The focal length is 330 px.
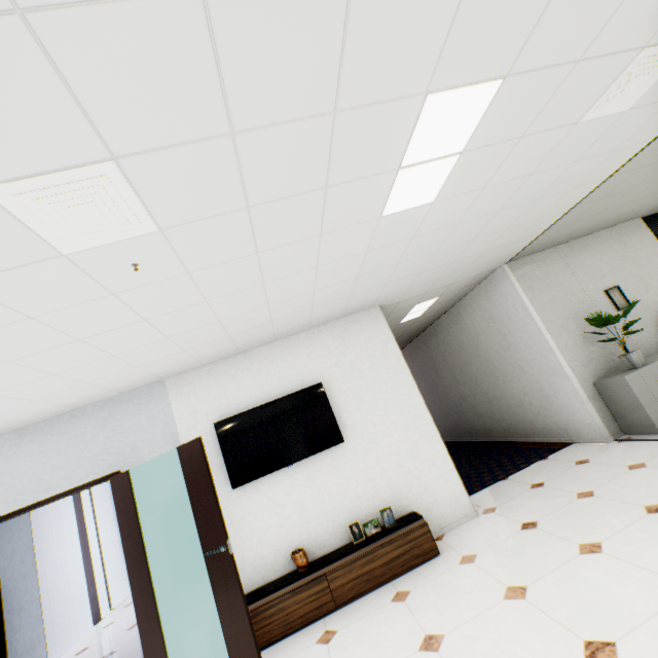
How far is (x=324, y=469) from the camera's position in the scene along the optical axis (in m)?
4.09

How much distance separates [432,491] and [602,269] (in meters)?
4.80

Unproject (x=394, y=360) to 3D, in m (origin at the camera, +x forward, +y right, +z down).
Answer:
(4.63, 0.92, 0.44)

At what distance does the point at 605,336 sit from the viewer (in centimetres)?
521

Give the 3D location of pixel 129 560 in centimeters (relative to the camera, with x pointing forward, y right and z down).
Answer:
(354, -215, 250)

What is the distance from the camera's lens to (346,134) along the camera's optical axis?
5.65 ft

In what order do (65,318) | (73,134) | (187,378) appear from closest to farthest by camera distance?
(73,134), (65,318), (187,378)

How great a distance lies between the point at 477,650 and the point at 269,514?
2.40 meters

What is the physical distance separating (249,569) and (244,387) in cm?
204

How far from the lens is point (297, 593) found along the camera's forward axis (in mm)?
3293

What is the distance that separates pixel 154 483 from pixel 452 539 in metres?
3.52

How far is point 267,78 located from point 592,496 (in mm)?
4607

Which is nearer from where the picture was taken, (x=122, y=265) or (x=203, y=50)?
(x=203, y=50)

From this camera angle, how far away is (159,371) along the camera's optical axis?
394cm

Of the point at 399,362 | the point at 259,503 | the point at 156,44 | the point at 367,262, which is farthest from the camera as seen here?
the point at 399,362

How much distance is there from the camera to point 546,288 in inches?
212

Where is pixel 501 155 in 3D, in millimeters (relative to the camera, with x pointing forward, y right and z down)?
(2459, 1287, -1295)

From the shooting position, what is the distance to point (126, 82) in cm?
115

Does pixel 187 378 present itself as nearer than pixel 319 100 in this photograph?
No

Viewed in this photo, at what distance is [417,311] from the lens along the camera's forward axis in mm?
6270

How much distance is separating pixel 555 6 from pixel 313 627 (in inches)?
189

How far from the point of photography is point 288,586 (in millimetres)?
3402

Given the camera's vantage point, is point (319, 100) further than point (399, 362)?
No
